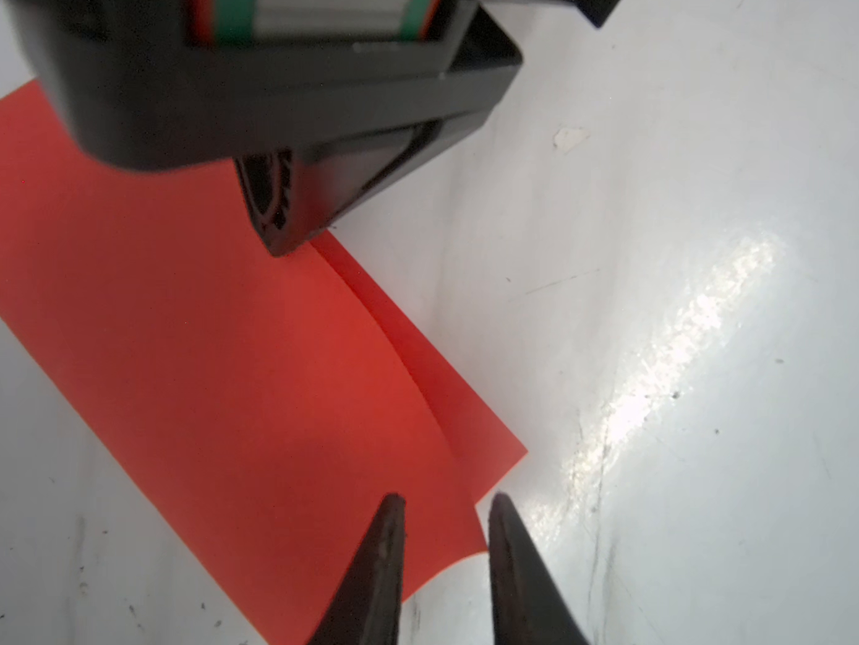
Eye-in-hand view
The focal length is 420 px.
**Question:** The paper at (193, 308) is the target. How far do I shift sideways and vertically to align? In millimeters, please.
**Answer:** Move the gripper 82 mm to the left and 19 mm up.

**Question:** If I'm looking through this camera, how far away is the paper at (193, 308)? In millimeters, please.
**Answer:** Maybe 138 mm.

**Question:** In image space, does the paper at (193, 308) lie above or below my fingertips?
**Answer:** In the picture, the paper at (193, 308) is above the fingertips.

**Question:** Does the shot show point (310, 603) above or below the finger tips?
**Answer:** In the shot, point (310, 603) is below the finger tips.

